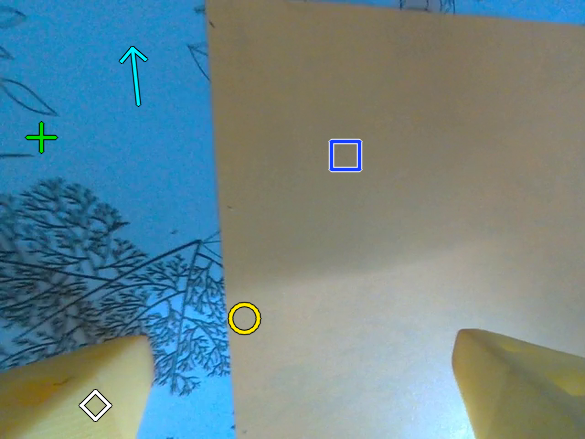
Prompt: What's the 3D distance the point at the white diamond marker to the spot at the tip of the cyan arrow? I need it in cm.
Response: approximately 7.4 cm

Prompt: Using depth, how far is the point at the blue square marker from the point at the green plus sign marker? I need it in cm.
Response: approximately 7.2 cm

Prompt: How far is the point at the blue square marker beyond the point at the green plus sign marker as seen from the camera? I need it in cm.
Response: approximately 2.2 cm

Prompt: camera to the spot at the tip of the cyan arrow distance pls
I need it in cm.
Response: approximately 7.6 cm

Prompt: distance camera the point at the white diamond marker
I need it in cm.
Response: approximately 7.0 cm

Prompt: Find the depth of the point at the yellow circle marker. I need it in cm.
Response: approximately 10.3 cm

